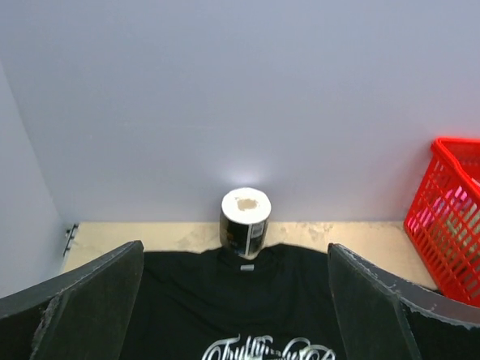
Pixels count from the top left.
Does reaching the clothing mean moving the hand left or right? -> Left.
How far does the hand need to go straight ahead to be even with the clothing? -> Roughly 0.123 m.
